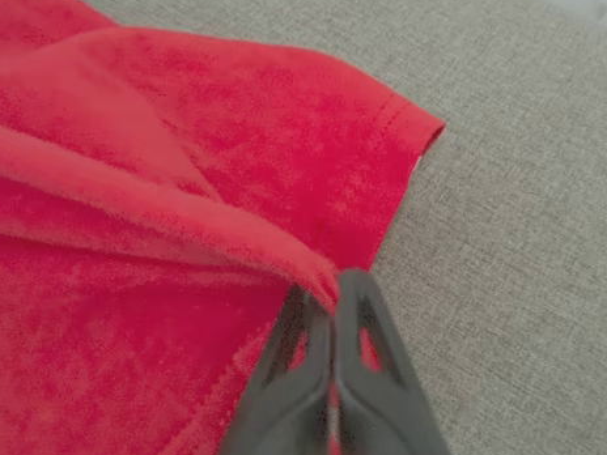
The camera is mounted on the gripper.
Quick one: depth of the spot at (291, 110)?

16.9 centimeters.

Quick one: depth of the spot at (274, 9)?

22.6 centimeters.

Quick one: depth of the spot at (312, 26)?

22.3 centimeters.

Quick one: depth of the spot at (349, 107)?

16.8 centimeters.

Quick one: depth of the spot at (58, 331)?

13.9 centimeters.

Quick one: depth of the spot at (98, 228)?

13.5 centimeters.

